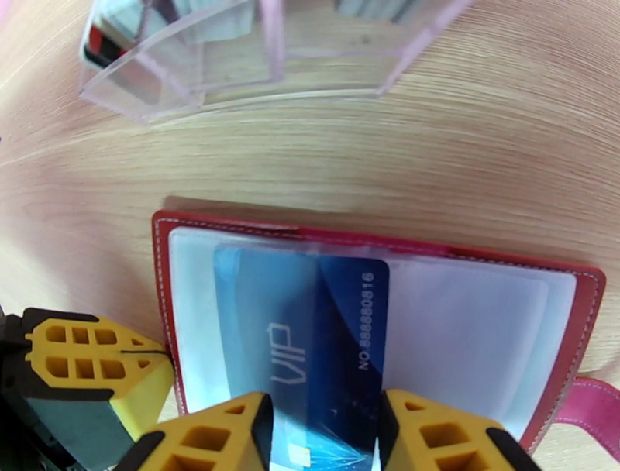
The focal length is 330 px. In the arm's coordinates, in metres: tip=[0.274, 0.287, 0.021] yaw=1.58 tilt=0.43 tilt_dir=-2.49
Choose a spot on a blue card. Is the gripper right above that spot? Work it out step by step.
Blue card: pixel (340, 326)
Spot straight below the gripper: (327, 404)
Offset right in the image: about 0.003 m
Offset up in the image: about 0.028 m
Image right, in the arm's axes = (cos(yaw), sin(yaw)) = (cos(1.58), sin(1.58)) = (-0.009, 1.000)
Image up, in the arm's axes = (-sin(yaw), cos(yaw)) = (-1.000, -0.009)
Move = offset right * image right + offset up * image up = 0.003 * (-0.009, 1.000) + 0.028 * (-1.000, -0.009) = (-0.028, 0.003) m
New position = tip + move = (0.274, 0.287) + (-0.028, 0.003) = (0.246, 0.290) m
Length of the move = sqrt((-0.028)^2 + 0.003^2) = 0.028 m
Lined up (within 0.02 m)? 0.028 >= 0.02, so no
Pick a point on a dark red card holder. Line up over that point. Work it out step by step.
Dark red card holder: pixel (233, 225)
Spot straight below the gripper: (327, 404)
Offset right in the image: about -0.033 m
Offset up in the image: about 0.052 m
Image right, in the arm's axes = (cos(yaw), sin(yaw)) = (cos(1.58), sin(1.58)) = (-0.009, 1.000)
Image up, in the arm's axes = (-sin(yaw), cos(yaw)) = (-1.000, -0.009)
Move = offset right * image right + offset up * image up = -0.033 * (-0.009, 1.000) + 0.052 * (-1.000, -0.009) = (-0.052, -0.033) m
New position = tip + move = (0.274, 0.287) + (-0.052, -0.033) = (0.222, 0.254) m
Length of the move = sqrt((-0.052)^2 + (-0.033)^2) = 0.062 m
Lined up before moving (within 0.02 m)? 0.062 >= 0.02, so no
